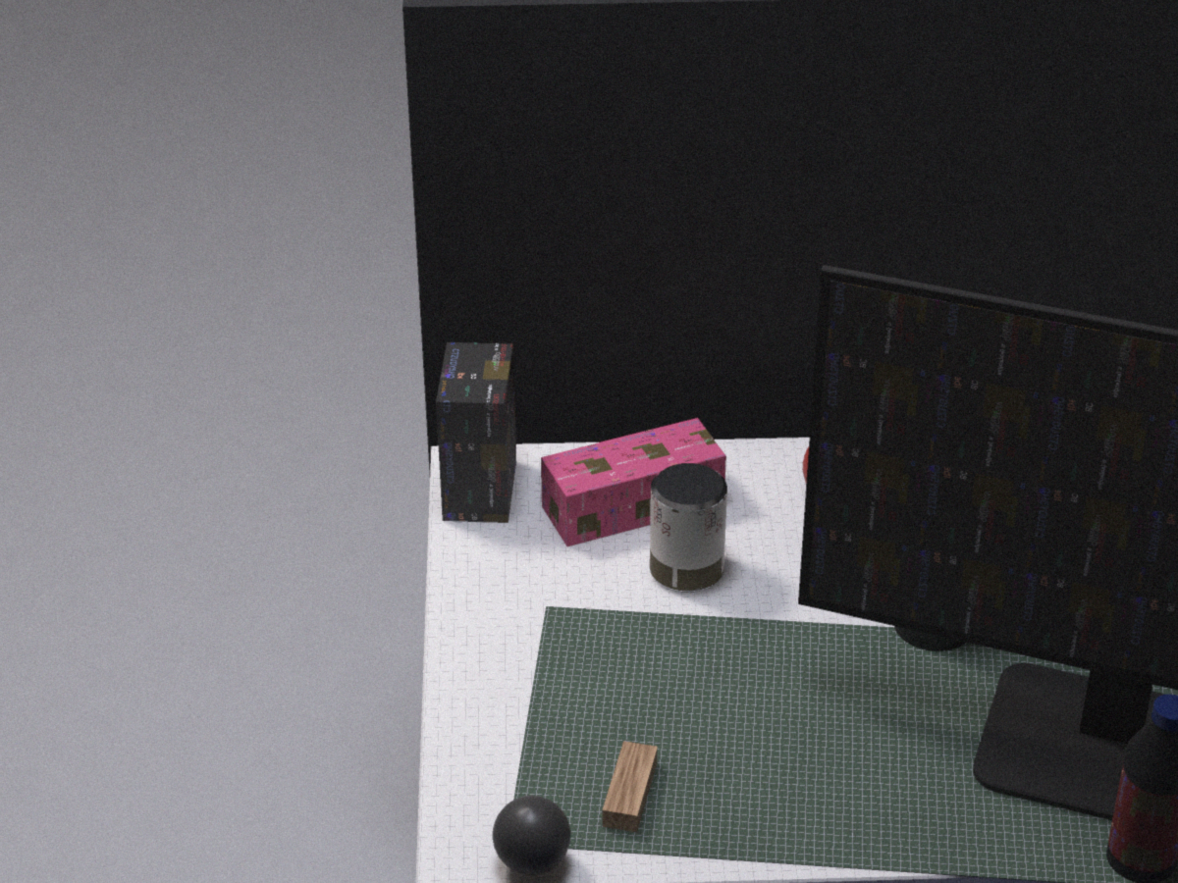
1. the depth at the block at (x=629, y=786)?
1.99 m
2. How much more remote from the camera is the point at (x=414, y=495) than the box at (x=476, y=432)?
1.55 m
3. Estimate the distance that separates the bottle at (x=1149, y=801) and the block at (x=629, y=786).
0.44 m
